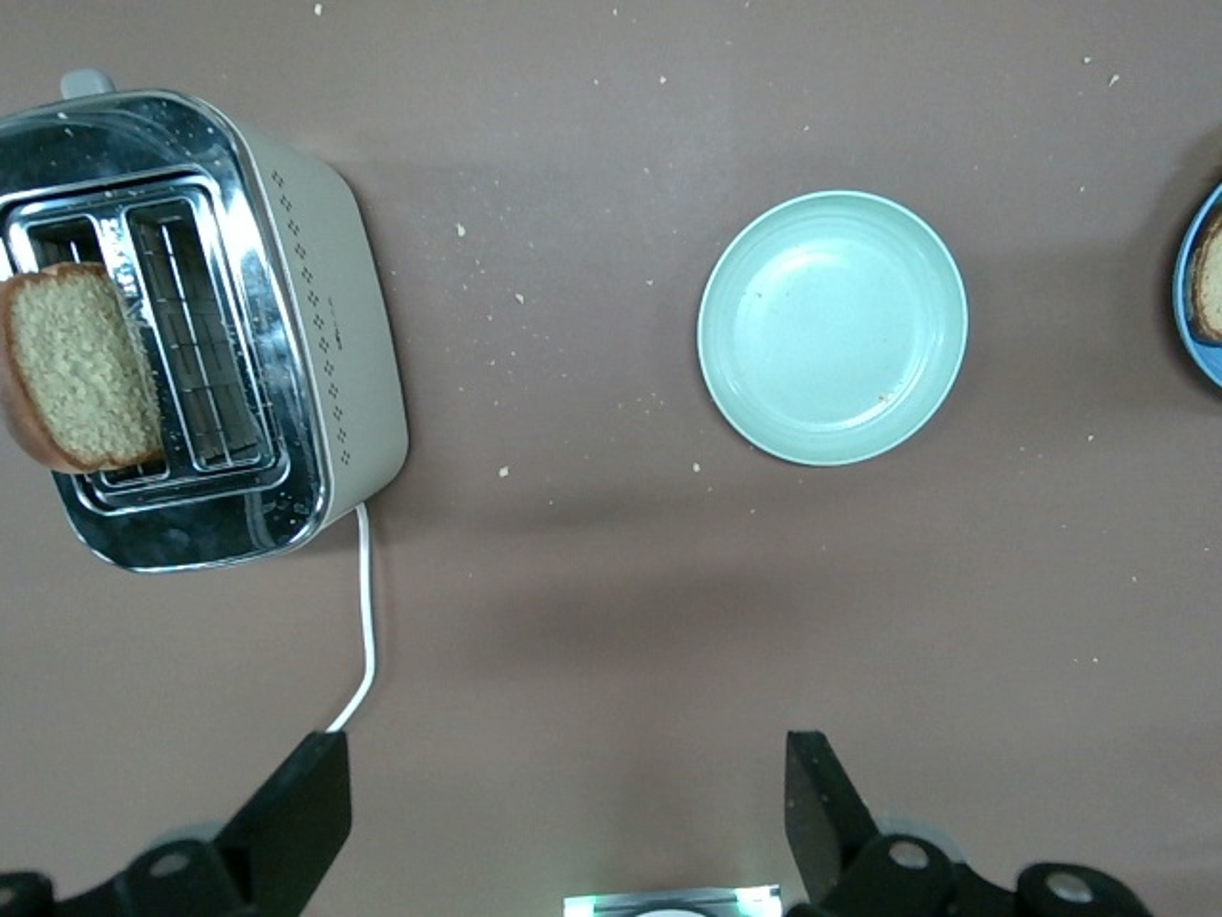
Laying a cloth over one half of the frame, left or right, which half leaves the toaster located at (231, 243) uncovered? Right.
Within the frame, could more equal-width items be lined up side by side to the left of the toaster located at (231, 243) than to its right? No.
